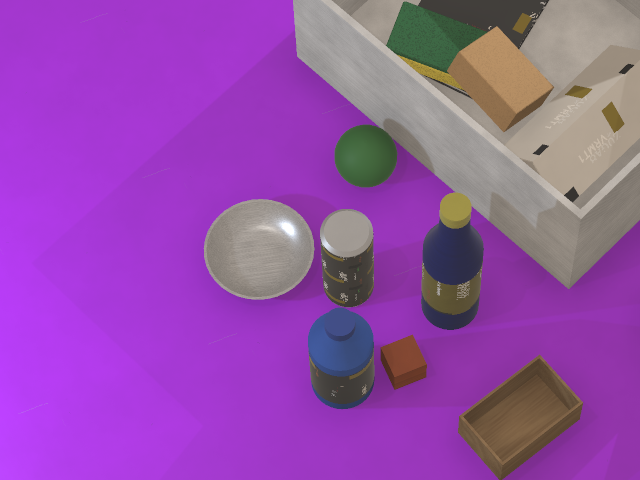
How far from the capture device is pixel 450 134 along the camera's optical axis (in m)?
2.34

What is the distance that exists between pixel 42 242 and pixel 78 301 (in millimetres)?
80

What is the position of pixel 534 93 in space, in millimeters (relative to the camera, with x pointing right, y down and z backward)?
(225, -154, -2412)

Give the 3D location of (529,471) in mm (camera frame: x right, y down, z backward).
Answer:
(210, 232, -2311)

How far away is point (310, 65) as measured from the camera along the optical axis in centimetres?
250.7

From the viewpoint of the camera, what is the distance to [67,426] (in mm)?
2345

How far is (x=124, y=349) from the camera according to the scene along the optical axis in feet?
7.80

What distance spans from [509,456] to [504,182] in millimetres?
276

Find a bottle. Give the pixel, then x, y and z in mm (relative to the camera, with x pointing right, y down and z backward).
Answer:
(341,358), at (21, 115, -2240)

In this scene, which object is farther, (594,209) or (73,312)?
(73,312)

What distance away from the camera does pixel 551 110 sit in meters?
2.41

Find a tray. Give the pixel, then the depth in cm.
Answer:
[520, 417], 233.2 cm

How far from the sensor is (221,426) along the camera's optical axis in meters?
2.34

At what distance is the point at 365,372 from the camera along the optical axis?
2.28 m

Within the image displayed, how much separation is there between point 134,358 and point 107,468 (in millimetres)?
122

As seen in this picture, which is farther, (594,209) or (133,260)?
(133,260)

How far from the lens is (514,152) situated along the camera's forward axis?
238.2 cm

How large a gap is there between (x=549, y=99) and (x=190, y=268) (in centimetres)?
43.0

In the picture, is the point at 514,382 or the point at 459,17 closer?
the point at 514,382
